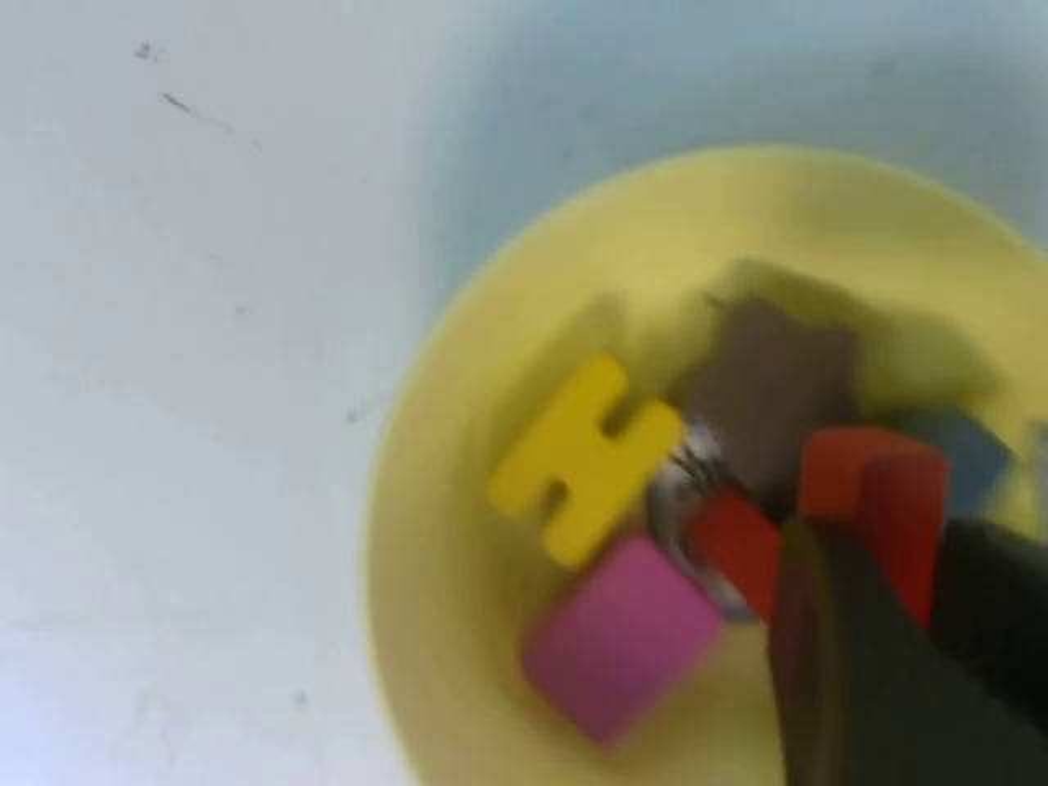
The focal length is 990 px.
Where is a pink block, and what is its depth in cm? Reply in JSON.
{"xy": [634, 623], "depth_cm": 18.7}
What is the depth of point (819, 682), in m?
0.07
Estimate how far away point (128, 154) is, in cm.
20.0
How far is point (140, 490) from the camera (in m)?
0.20
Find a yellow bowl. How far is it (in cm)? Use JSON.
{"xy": [616, 271], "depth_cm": 18.6}
